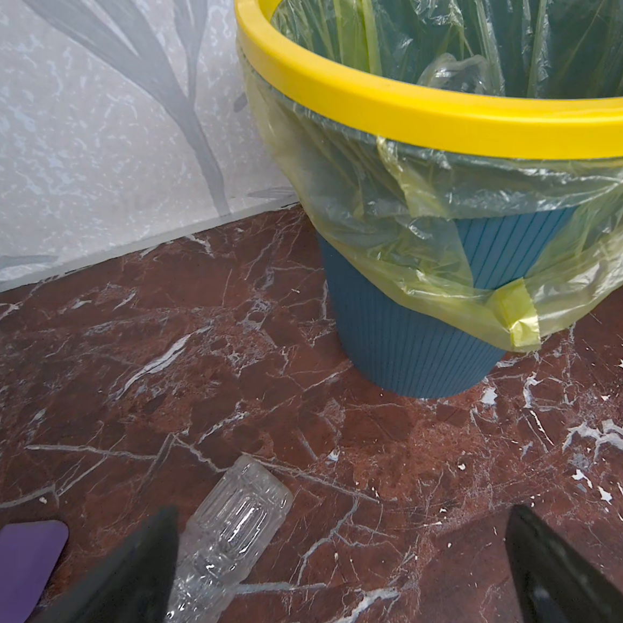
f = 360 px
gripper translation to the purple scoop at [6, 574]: Left: 0.276 m; down: 0.221 m; forward: 0.114 m
